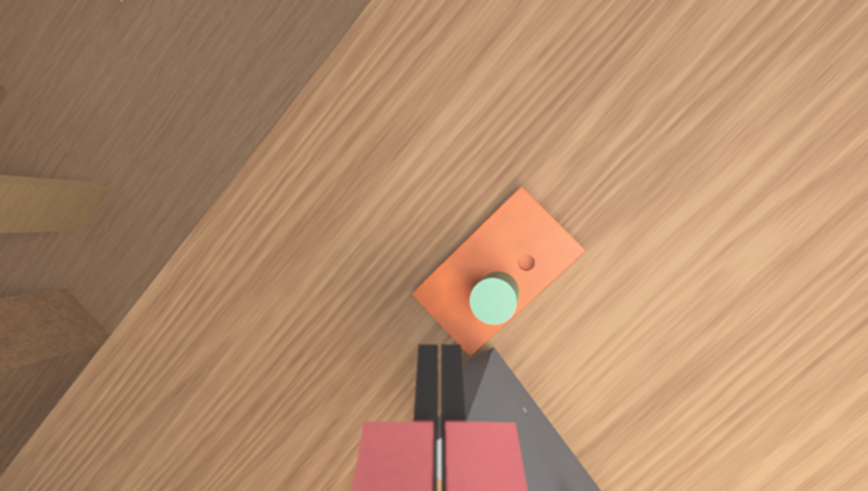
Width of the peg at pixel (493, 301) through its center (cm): 3.9
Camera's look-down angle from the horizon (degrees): 78
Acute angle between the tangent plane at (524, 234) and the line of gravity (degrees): 90
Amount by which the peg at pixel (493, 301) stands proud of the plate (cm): 5.7
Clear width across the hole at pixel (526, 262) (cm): 1.6
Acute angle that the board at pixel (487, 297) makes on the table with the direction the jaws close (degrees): 45
